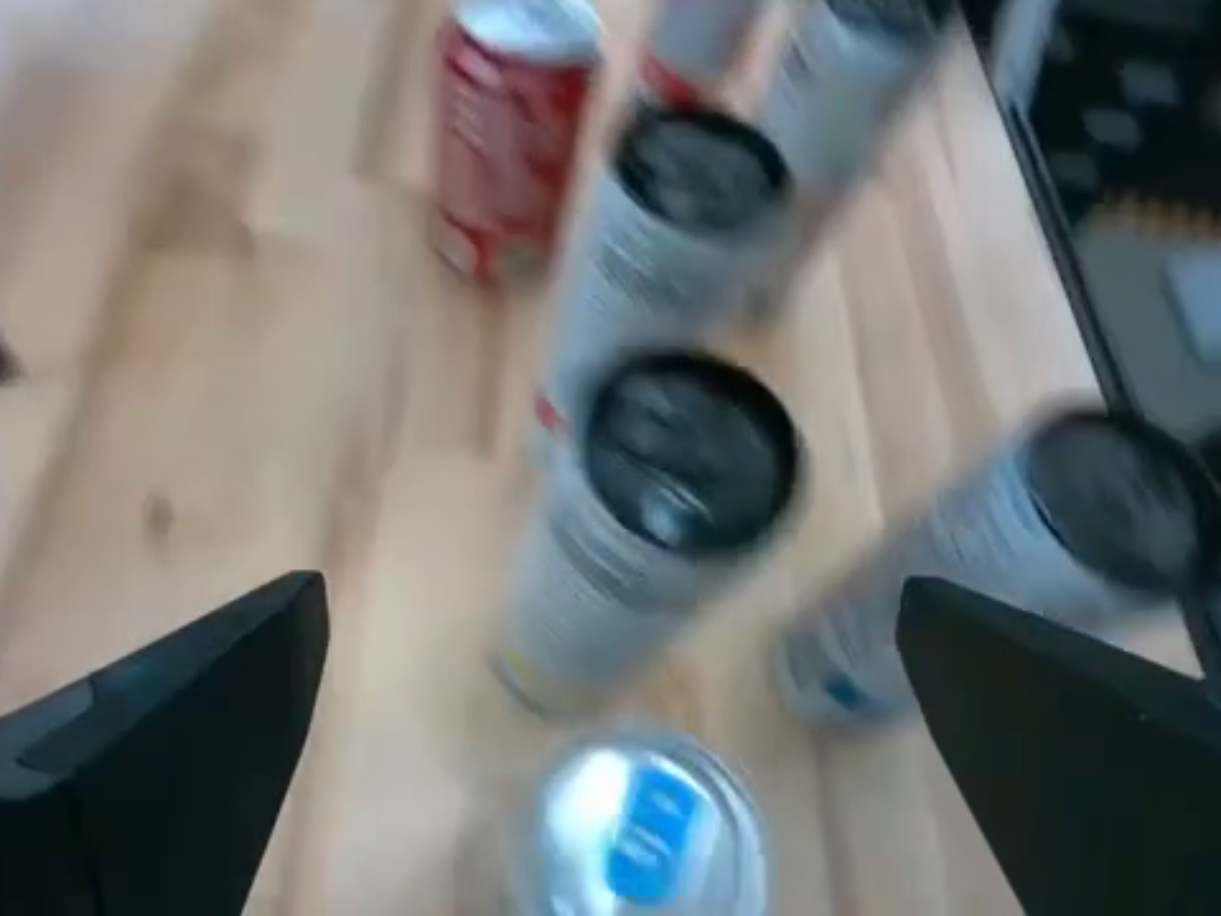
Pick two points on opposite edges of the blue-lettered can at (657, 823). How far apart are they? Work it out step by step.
Actual size ≈ 5.0 cm
Opposite edges: (517, 823), (761, 823)
Size in the image = 761 − 517 = 244 px
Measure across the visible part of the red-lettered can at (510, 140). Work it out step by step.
Actual size ≈ 5.6 cm
Opposite edges: (439, 137), (576, 144)
Size in the image = √((576 − 439)² + (144 − 137)²) = 137 px
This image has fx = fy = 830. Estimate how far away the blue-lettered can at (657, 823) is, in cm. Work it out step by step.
Distance = focal length × actual size ÷ size in the image = 830 × 5.0 ÷ 244 = 17.0 cm
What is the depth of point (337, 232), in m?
0.402
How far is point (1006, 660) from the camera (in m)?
0.085
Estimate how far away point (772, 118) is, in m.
0.329
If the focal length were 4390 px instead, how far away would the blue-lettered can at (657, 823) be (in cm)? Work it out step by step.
Distance = focal length × actual size ÷ size in the image = 4390 × 5.0 ÷ 244 = 90.0 cm
